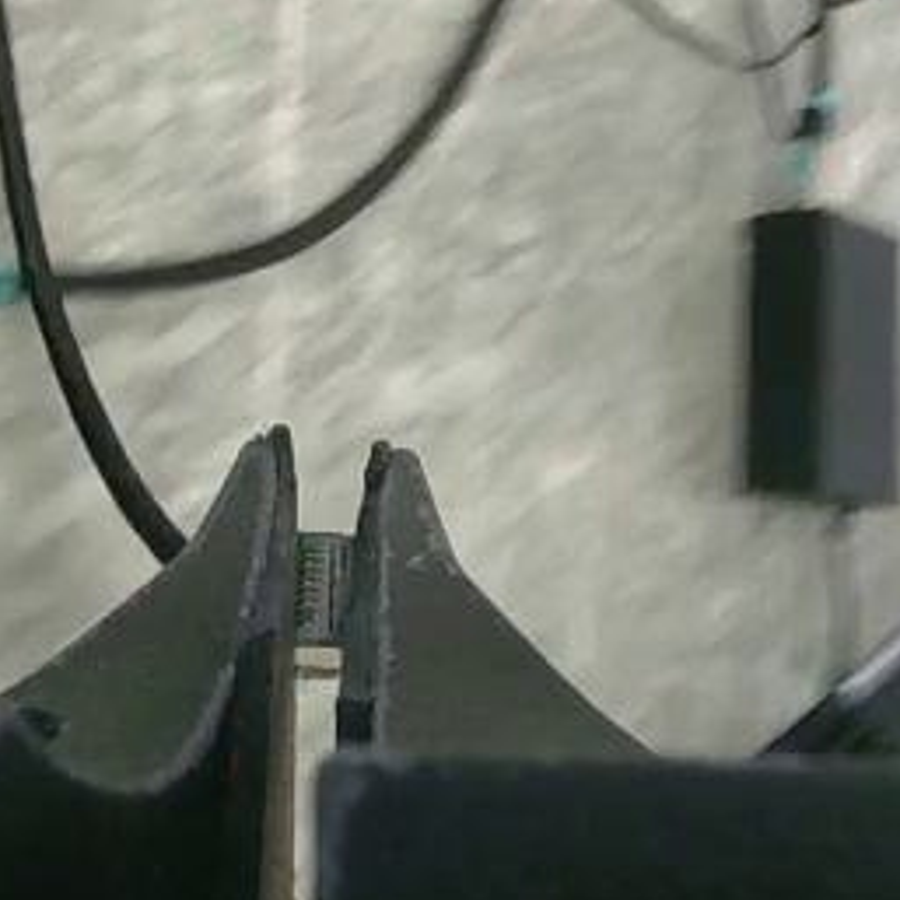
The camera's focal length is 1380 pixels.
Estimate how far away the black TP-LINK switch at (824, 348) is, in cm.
49.3
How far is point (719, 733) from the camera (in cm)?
48.1
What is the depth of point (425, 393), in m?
0.40
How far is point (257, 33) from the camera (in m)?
0.37
